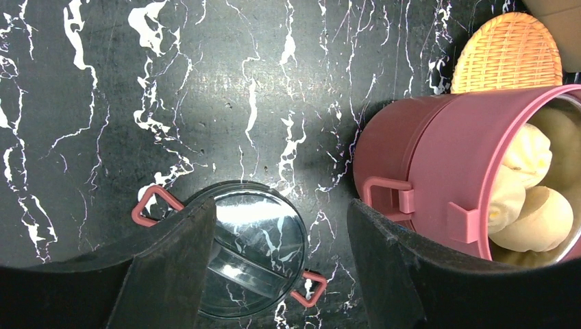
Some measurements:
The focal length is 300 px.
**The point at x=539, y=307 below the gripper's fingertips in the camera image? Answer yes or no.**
Yes

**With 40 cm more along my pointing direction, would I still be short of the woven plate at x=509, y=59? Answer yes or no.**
No

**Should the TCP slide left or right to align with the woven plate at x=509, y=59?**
Right

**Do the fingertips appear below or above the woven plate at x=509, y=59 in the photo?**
Below

